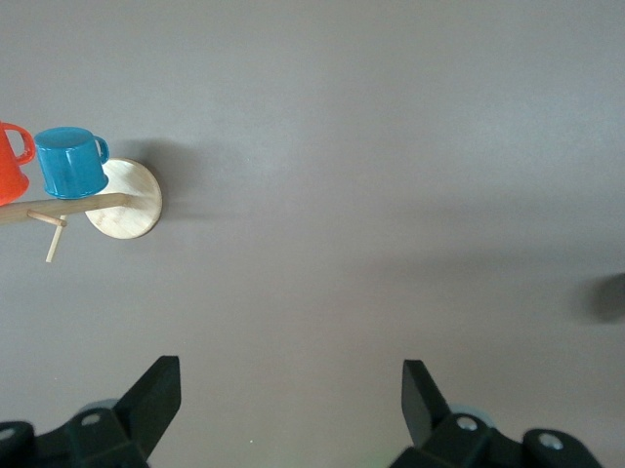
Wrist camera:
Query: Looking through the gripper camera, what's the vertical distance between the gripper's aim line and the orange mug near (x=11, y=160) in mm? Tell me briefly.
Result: Roughly 119 mm up.
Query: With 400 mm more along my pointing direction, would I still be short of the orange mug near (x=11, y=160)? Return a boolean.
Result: false
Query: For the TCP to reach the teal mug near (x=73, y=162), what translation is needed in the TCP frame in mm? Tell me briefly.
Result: To get to the teal mug near (x=73, y=162): 285 mm left, 129 mm up and 306 mm forward.
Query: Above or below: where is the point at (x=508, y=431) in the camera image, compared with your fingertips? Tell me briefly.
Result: The point at (x=508, y=431) appears below the fingertips in the camera image.
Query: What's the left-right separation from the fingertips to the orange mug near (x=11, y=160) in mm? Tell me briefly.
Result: That's 280 mm left.
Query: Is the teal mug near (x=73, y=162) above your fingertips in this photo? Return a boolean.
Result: True.
